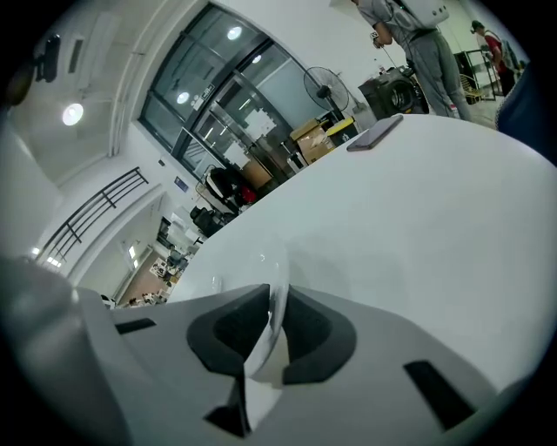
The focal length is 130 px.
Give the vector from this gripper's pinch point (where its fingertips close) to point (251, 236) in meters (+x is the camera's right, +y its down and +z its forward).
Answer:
(-0.061, -0.012, 0.225)

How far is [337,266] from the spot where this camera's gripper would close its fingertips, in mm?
70

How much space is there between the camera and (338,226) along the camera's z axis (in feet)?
0.523

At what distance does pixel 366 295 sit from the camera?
8.5 centimetres

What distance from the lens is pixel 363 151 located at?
22.7cm

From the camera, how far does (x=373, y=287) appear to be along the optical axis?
84mm

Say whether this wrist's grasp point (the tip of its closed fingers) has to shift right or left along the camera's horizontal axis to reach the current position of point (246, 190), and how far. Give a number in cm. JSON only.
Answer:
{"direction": "left", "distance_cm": 68.4}

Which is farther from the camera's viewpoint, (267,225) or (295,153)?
(295,153)

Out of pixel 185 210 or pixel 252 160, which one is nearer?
pixel 252 160

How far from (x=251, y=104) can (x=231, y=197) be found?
196.3 centimetres

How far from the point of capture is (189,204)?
3.435 meters

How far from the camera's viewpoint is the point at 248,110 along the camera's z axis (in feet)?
6.923

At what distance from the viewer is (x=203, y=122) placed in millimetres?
2300

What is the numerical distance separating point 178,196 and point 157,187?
798 millimetres

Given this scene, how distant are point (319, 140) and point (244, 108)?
5.547 feet

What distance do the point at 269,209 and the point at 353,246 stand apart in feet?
0.898

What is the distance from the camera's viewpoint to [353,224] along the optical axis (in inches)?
5.63

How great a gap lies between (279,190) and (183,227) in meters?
4.423

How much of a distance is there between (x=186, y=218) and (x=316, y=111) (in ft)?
14.115

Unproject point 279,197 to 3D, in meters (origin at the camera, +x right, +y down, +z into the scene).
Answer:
(0.006, -0.068, 0.381)

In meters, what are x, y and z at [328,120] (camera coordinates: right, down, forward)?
(1.022, -2.007, 2.175)

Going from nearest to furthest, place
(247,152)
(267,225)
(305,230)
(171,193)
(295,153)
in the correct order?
(305,230) < (267,225) < (295,153) < (247,152) < (171,193)

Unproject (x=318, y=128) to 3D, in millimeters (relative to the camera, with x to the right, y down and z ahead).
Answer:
(653, -1455, 1784)

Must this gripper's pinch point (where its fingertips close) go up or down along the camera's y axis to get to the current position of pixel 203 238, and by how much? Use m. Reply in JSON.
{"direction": "down", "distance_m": 0.484}

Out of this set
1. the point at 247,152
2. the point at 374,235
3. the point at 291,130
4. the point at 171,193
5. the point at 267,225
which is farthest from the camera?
the point at 171,193

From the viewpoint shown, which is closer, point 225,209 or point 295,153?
point 295,153

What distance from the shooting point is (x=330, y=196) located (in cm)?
21.3
